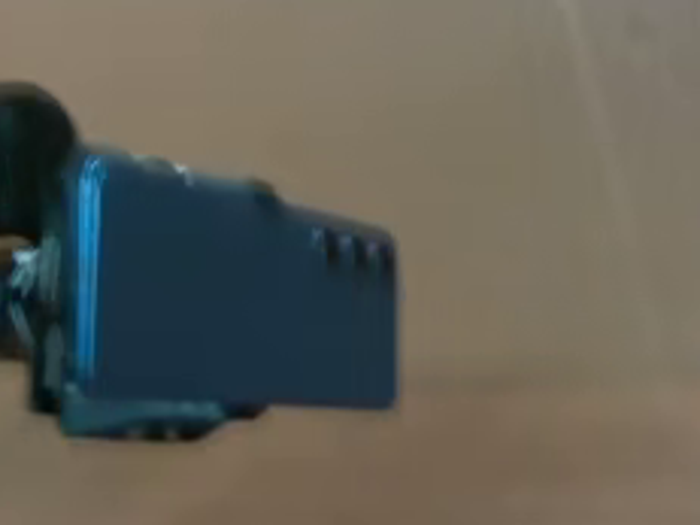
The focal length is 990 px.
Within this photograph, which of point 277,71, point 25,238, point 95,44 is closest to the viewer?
point 25,238

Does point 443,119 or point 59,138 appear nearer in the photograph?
point 59,138

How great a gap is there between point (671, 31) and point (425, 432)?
0.318 meters

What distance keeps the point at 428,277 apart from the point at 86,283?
49.6 centimetres

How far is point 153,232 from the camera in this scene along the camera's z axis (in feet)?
1.036

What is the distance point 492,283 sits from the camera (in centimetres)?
74.4

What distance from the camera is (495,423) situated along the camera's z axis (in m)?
0.704

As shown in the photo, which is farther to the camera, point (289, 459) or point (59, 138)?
point (289, 459)

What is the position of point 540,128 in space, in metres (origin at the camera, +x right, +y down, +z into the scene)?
(0.126, -0.087, 0.673)

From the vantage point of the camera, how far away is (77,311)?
0.981 ft

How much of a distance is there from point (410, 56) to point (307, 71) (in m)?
0.092

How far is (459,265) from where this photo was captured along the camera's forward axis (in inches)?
29.69

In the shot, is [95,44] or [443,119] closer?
[443,119]

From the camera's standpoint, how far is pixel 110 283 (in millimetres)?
302

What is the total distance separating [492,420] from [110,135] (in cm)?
44.5

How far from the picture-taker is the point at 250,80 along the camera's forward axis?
0.793 meters

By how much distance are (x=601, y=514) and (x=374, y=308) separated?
0.244 metres

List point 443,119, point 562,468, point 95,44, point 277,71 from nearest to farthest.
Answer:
point 562,468
point 443,119
point 277,71
point 95,44

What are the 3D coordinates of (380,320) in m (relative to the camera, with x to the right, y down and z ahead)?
(0.012, 0.024, 0.394)

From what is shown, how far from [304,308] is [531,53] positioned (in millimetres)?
353

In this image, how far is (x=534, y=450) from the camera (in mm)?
647

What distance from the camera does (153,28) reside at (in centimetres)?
82.8

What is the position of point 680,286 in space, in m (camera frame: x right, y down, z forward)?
(0.216, 0.017, 0.661)
